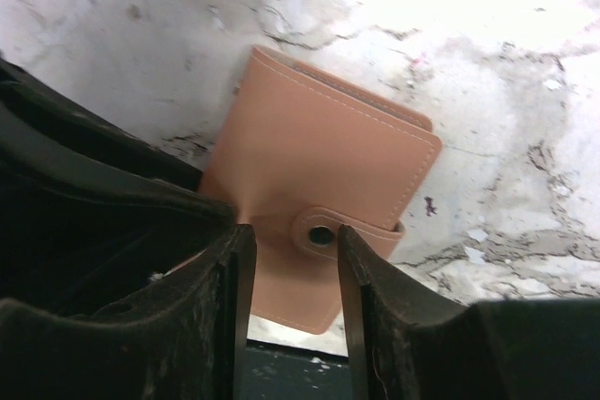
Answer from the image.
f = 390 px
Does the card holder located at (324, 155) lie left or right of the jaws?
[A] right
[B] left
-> [A] right
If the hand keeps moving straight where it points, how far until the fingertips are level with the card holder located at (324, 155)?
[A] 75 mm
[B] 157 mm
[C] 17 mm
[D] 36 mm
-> [C] 17 mm
